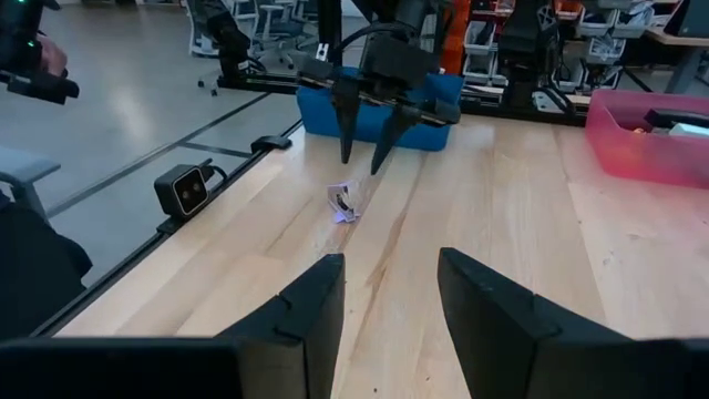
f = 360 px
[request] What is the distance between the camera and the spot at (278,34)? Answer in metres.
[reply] Looks like 3.928 metres.
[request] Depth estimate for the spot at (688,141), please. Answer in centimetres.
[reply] Looks like 43.3 centimetres.
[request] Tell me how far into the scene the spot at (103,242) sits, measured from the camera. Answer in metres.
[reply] Estimated at 1.628 metres.
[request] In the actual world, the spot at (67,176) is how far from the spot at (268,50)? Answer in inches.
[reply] Approximately 99.2 inches.
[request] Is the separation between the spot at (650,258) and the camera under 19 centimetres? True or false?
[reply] False.
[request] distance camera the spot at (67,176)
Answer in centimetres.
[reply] Roughly 210.3 centimetres.
